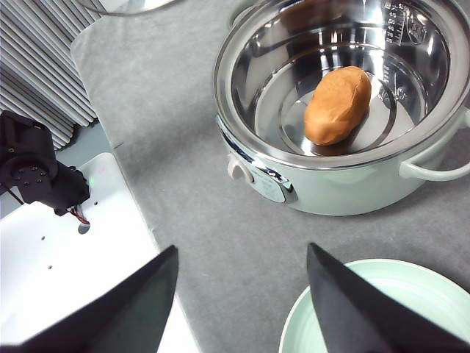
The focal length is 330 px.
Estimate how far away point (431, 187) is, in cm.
37.2
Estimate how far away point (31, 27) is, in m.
1.248
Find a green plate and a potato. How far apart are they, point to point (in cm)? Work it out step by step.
Green plate: pixel (415, 286), depth ≈ 32.6 cm
Potato: pixel (336, 108), depth ≈ 33.1 cm
Gap across the image ≈ 19.0 cm
Depth gap = 33.1 - 32.6 = 0.5 cm
Total distance = sqrt(gap across the image^2 + depth gap^2) = sqrt(19.0^2 + 0.5^2) = 19.0 cm
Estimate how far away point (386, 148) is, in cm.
26.3
